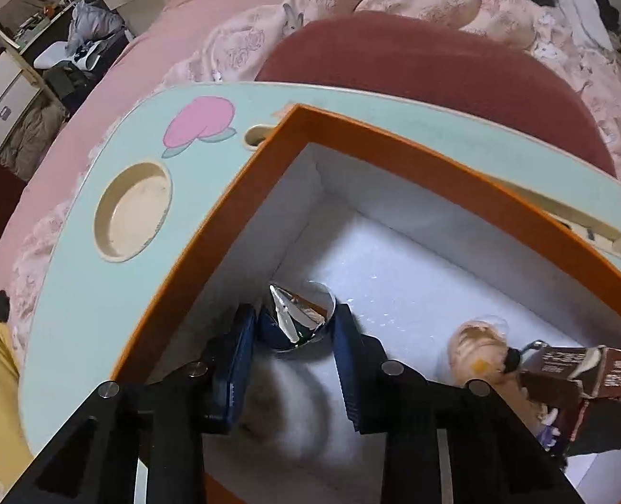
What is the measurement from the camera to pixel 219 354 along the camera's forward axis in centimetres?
8.6

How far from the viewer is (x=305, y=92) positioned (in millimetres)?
181

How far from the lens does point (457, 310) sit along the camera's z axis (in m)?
0.124

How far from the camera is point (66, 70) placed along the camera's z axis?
0.775 metres

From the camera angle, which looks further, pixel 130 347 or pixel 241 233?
pixel 241 233

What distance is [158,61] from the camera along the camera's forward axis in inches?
20.82

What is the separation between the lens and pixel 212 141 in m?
0.183

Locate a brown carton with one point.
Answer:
(588, 370)

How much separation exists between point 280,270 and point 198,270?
0.051 m

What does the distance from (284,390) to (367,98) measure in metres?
0.175

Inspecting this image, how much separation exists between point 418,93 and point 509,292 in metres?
0.141

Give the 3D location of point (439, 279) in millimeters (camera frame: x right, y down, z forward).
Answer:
(61, 14, 129)

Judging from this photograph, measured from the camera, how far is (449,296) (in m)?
0.126

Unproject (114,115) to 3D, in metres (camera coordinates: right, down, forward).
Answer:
(-0.421, -0.294, 0.479)

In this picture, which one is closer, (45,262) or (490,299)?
(490,299)

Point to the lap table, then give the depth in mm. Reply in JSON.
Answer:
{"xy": [68, 316], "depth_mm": 163}

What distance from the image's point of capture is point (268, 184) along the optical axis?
0.341ft

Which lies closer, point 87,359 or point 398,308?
point 398,308

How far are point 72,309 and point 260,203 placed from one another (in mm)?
181

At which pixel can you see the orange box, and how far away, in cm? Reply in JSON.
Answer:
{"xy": [216, 225], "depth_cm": 9.2}
